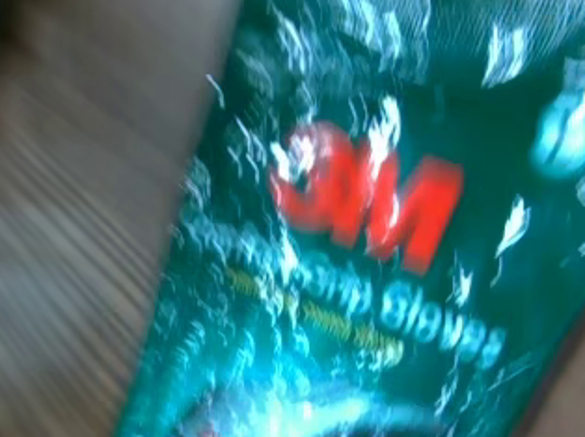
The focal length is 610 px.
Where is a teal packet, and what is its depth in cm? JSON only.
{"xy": [448, 101], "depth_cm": 18.2}
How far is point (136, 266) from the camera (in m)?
0.254
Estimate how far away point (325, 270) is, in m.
0.202
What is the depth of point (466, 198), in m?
0.181
